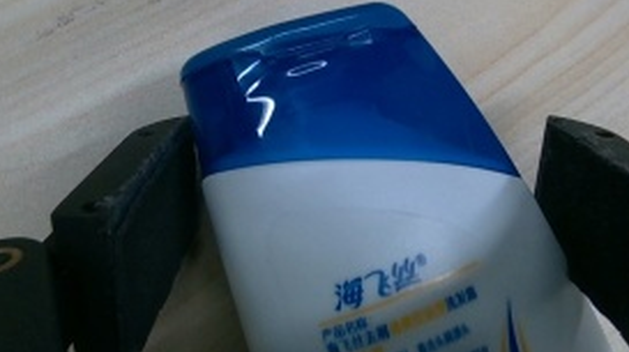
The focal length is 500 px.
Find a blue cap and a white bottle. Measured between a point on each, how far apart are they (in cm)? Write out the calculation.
Blue cap: at (330, 86), depth ≈ 8.1 cm
White bottle: at (406, 293), depth ≈ 7.0 cm
Gap across the image ≈ 3.1 cm
Depth gap = 8.1 - 7.0 = 1.1 cm
Distance = √(gap across the image² + depth gap²) = √(3.1² + 1.1²) = 3.3 cm
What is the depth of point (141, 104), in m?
0.111
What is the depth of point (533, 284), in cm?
7.6
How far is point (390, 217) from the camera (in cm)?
7.4
